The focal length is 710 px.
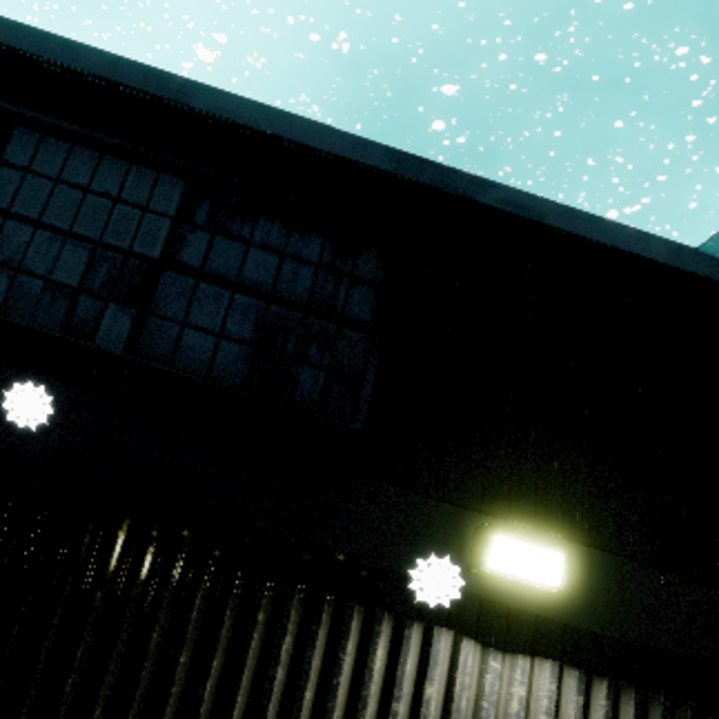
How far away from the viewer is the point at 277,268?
471 cm

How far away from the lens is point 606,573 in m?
4.31

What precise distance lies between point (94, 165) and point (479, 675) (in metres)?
3.88

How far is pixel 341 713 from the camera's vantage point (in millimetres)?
3474

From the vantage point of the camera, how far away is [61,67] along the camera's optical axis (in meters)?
4.61

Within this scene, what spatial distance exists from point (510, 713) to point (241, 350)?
254cm

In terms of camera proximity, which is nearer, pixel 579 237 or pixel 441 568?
pixel 441 568

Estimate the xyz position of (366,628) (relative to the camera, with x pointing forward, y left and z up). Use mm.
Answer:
(3711, -33, -1437)

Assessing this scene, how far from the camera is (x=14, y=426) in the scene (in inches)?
141

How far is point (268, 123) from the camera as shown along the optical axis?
15.9ft

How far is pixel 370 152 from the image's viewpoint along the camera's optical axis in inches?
196

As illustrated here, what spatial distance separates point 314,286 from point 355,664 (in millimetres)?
2366

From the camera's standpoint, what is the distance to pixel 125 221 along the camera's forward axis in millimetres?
4520

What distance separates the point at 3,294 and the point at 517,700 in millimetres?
3703

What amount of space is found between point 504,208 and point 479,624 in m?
2.72

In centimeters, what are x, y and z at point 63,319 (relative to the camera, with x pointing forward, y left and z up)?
(409, 177, 25)

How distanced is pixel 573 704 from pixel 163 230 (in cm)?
367

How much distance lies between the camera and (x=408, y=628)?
12.4 ft

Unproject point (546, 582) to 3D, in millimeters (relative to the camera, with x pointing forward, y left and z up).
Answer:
(3980, -989, -1219)
